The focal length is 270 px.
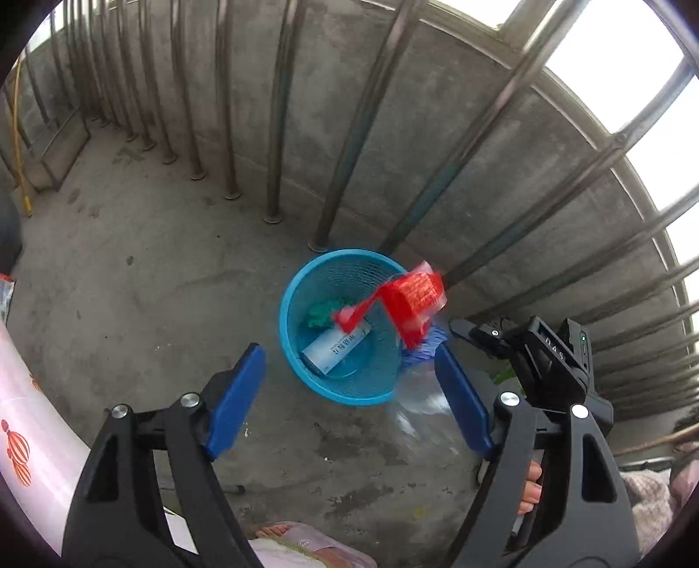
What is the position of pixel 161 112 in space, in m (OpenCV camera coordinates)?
(-0.553, -0.493, 0.517)

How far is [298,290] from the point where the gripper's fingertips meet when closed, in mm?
287

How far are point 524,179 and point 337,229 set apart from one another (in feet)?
1.567

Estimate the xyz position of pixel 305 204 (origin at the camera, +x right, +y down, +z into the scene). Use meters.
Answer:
(-0.126, -0.210, 0.713)

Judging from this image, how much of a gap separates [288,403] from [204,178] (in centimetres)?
65.7

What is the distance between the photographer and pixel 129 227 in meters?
0.551

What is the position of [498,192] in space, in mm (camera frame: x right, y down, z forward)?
(293, -177, 456)

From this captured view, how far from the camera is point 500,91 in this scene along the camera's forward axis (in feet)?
0.677

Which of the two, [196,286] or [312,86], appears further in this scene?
[196,286]

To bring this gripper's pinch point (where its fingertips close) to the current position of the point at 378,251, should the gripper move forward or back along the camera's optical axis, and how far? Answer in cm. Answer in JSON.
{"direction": "forward", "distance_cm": 42.5}

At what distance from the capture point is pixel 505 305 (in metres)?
0.520

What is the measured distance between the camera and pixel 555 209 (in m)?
0.282

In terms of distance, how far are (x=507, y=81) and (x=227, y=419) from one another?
0.357 m

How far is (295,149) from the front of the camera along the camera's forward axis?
611 mm

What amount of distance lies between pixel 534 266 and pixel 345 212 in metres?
0.517

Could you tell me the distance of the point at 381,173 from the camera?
0.564m

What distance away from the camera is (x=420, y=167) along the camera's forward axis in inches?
19.94

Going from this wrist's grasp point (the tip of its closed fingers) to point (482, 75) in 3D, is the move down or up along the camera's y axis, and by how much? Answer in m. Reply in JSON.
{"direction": "up", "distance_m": 0.359}

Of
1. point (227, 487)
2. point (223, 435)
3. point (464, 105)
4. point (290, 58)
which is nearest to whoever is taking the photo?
point (223, 435)

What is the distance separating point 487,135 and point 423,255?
0.476 m

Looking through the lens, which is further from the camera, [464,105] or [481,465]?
[481,465]

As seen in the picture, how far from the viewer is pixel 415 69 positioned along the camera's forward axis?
0.337 meters

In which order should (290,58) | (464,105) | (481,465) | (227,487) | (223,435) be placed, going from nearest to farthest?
(223,435) → (290,58) → (464,105) → (227,487) → (481,465)

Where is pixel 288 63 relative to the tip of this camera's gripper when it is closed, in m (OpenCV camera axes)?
(-0.096, -0.368, 0.171)

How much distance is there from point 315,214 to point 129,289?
1.781 ft

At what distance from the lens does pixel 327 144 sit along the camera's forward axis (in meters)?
0.561

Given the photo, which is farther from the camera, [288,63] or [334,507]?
[334,507]
